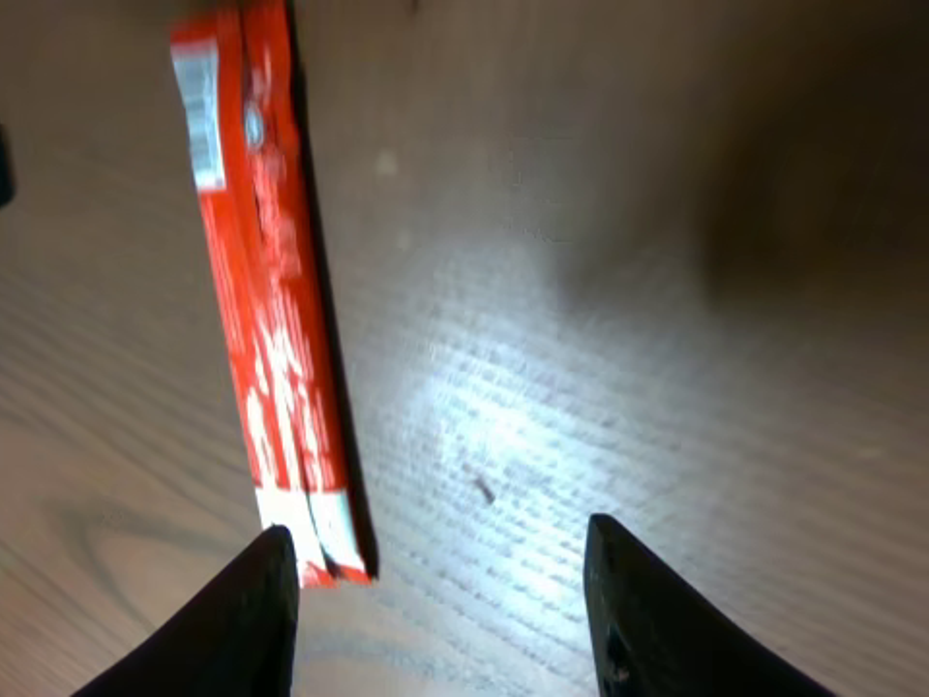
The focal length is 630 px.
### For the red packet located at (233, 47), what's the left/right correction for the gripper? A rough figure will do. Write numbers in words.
Left: five centimetres.

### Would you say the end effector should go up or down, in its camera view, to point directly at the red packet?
Up.

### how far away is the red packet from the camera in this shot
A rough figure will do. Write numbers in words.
Fifteen centimetres.

